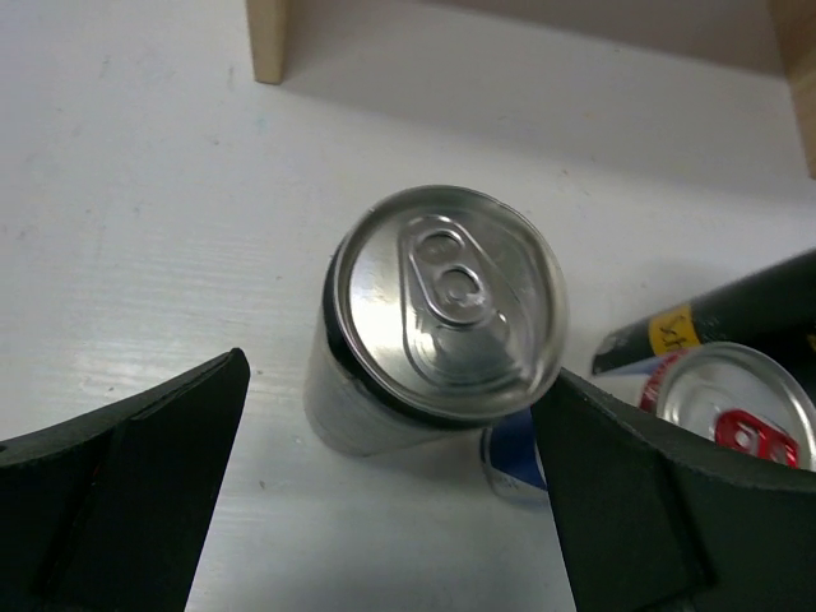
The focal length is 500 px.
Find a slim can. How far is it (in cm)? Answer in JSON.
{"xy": [440, 337], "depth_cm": 10.4}
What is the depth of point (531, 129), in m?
0.313
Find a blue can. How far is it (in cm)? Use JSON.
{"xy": [514, 471], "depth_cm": 20.4}
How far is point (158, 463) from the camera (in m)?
0.099
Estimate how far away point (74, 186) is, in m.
0.245
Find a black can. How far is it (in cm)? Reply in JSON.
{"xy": [763, 311], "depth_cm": 16.4}
